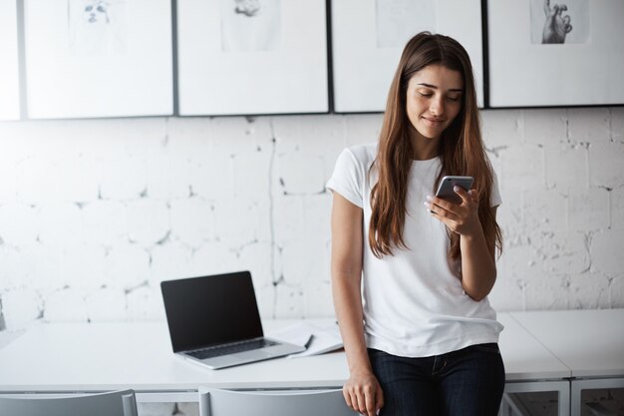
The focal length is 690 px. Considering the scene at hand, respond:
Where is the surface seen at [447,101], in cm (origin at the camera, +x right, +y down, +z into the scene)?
(29, -23, 150)

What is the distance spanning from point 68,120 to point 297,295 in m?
0.88

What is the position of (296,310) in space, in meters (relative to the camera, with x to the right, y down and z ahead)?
(-0.05, 0.32, 2.17)

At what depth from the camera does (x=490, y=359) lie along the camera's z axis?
4.85ft

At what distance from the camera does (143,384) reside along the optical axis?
1.53 meters

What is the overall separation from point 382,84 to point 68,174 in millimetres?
995

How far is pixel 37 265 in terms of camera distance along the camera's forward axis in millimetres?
2154

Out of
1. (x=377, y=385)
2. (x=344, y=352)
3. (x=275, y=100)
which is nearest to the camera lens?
(x=377, y=385)

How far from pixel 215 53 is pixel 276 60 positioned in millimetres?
182

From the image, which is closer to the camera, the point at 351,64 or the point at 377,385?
the point at 377,385

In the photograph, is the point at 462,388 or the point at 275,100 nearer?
the point at 462,388

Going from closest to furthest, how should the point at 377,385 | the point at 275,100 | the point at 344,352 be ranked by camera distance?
the point at 377,385 → the point at 344,352 → the point at 275,100

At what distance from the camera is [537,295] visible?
2.16 meters

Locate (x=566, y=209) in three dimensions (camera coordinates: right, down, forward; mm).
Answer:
(786, 6, 2145)

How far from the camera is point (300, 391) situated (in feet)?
5.05

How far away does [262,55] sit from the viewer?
6.74 ft

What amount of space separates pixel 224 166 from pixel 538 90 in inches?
38.2

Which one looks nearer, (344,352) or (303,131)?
(344,352)

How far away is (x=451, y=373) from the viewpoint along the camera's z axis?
57.9 inches

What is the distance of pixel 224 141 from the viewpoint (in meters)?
2.12

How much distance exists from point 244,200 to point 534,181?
894 millimetres

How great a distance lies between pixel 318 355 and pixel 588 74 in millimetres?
1167

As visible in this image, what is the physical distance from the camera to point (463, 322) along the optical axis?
151 centimetres
